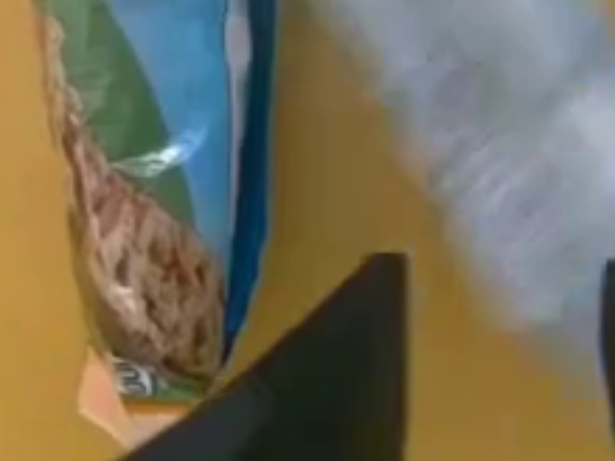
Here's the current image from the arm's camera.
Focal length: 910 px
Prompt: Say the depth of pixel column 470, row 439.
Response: 156 mm

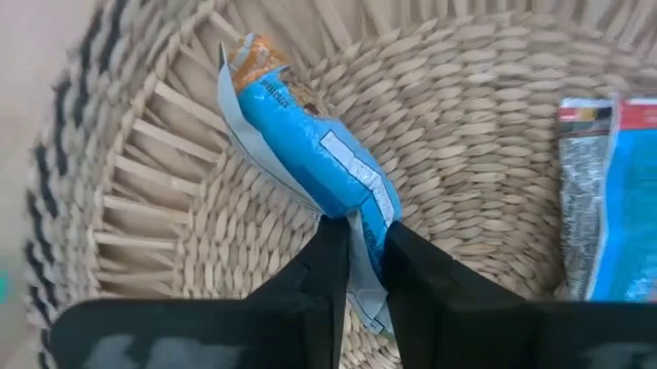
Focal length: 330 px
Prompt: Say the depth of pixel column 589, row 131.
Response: 115 mm

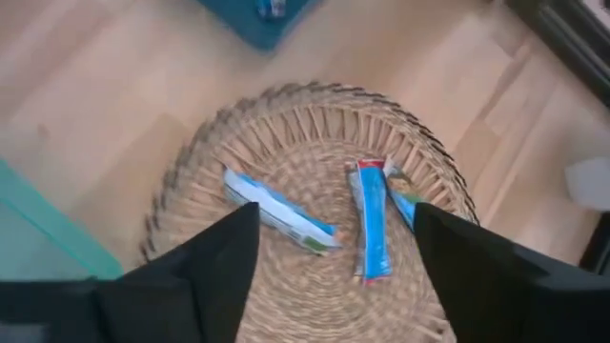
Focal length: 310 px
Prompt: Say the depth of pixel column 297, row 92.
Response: 343 mm

